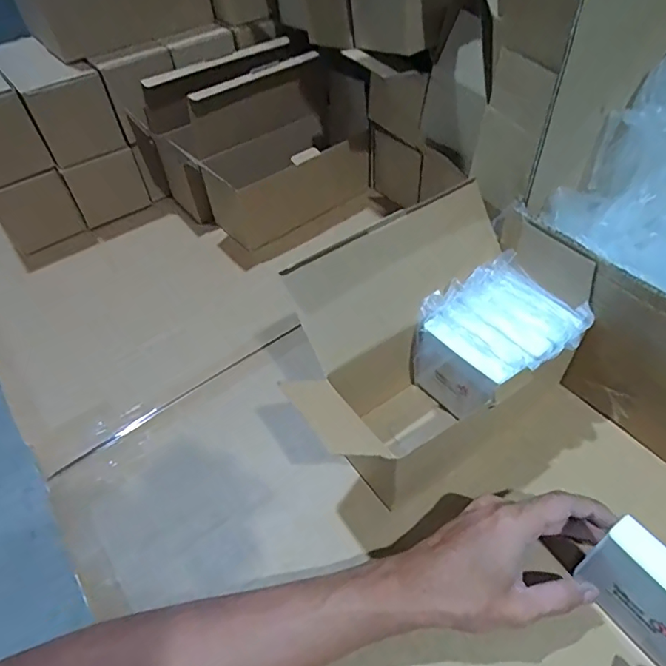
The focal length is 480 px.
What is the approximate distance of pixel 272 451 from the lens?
1.490 ft

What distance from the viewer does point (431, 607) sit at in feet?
1.014

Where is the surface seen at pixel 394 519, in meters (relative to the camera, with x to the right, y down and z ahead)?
(0.051, 0.154, 0.397)

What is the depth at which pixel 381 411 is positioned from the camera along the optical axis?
1.560 ft

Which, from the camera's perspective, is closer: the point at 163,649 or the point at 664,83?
the point at 163,649

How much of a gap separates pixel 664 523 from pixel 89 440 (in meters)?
0.508

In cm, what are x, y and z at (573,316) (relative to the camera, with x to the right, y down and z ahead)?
(20.3, -1.4, 40.6)

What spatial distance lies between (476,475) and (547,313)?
15.2 centimetres

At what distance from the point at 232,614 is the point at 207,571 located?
0.273ft

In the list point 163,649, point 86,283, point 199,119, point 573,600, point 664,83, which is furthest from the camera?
point 86,283

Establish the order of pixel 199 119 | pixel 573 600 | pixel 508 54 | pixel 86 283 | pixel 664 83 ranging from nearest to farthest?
pixel 573 600, pixel 664 83, pixel 508 54, pixel 199 119, pixel 86 283

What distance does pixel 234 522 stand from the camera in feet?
1.345

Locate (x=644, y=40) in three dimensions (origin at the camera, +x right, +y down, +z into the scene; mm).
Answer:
(236, -221, 364)

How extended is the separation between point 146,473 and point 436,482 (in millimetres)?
258

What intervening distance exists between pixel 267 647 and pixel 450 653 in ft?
0.433

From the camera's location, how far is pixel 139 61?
2.019 feet

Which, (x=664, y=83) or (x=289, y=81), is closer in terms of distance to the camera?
(x=664, y=83)

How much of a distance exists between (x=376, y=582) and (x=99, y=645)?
174 millimetres

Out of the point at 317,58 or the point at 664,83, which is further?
the point at 317,58

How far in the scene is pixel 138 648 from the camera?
286 millimetres

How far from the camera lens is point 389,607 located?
311mm

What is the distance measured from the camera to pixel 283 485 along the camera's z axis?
0.432m

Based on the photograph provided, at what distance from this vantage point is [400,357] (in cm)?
44.2
